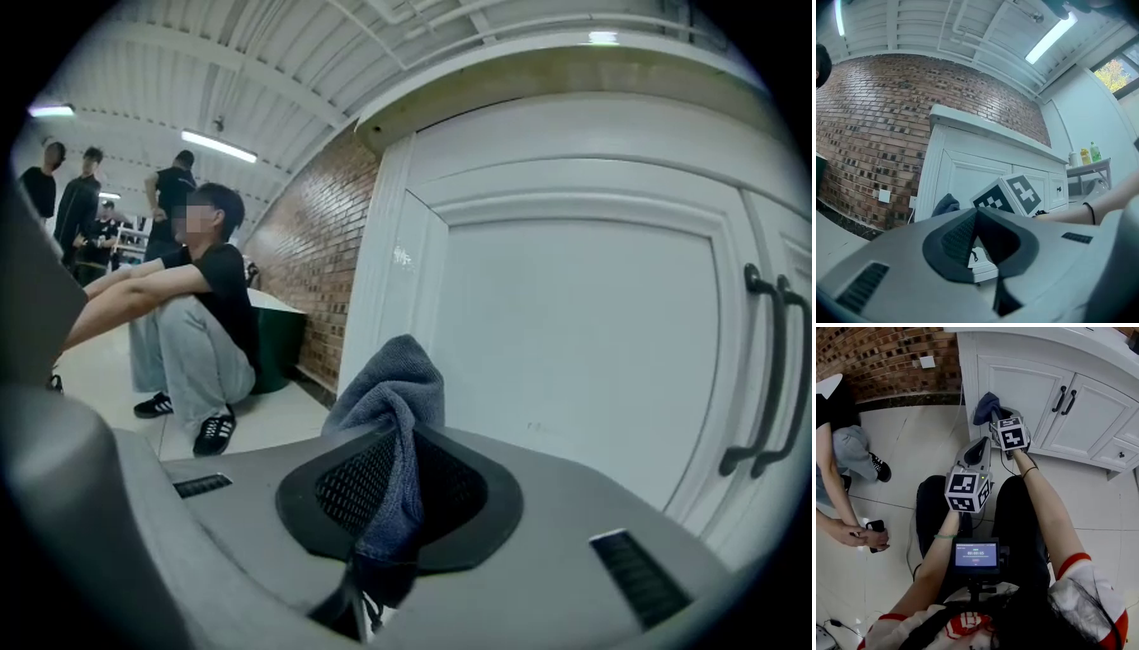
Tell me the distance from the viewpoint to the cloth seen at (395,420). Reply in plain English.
Around 10.2 centimetres.
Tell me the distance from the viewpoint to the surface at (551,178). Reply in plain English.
Around 9.2 centimetres.
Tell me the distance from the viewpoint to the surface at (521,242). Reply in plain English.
Around 10.7 centimetres.
